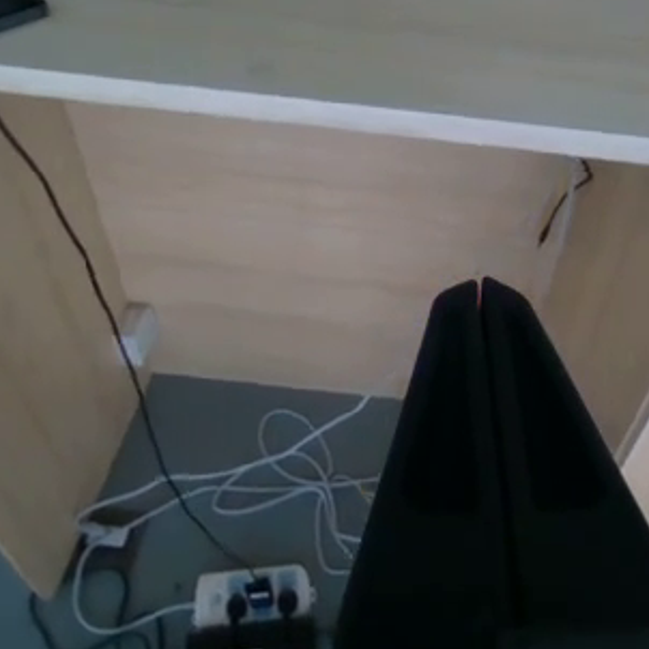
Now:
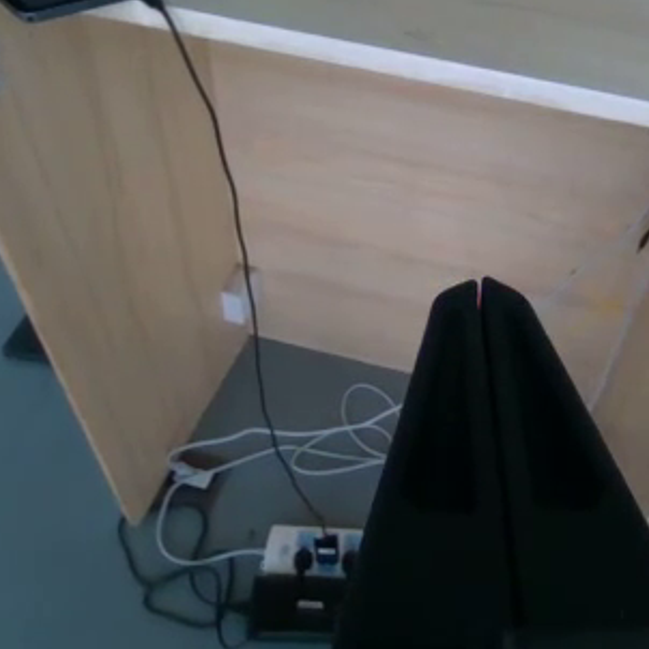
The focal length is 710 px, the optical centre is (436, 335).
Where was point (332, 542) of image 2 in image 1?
[263, 585]
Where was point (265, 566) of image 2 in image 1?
[197, 620]
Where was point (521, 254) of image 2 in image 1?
[425, 261]
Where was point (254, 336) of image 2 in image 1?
[156, 375]
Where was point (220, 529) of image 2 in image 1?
[143, 588]
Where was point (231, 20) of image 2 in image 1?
[44, 72]
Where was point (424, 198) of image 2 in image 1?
[316, 215]
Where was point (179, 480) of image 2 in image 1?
[92, 542]
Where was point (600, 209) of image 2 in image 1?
[498, 208]
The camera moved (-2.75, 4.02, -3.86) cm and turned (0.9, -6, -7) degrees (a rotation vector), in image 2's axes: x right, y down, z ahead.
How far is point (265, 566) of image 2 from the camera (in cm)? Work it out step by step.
In image 1: (197, 620)
Lens distortion: small
With the camera's turn undone = (197, 620) rotated by (-0.9, 6, 7) degrees = (244, 598)
Parallax in y = 598 − 566 = 32 px
Pixels from centre = 598 − 335 = 263 px
Depth = (focal length × move down − pixels from centre × move ahead) / parallax = (710 × 4.02 − 263 × (-3.86)) / 32 = (2854.2 − (-1015.18)) / 32 = 3869.38 / 32 = 120.9 cm
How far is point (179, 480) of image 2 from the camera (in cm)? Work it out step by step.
In image 1: (92, 542)
Lens distortion: small
With the camera's turn undone = (92, 542) rotated by (-0.9, 6, 7) degrees = (156, 507)
Parallax in y = 507 − 480 = 27 px
Pixels from centre = 507 − 335 = 172 px
Depth = (focal length × move down − pixels from centre × move ahead) / parallax = (710 × 4.02 − 172 × (-3.86)) / 27 = (2854.2 − (-663.92)) / 27 = 3518.12 / 27 = 130.3 cm
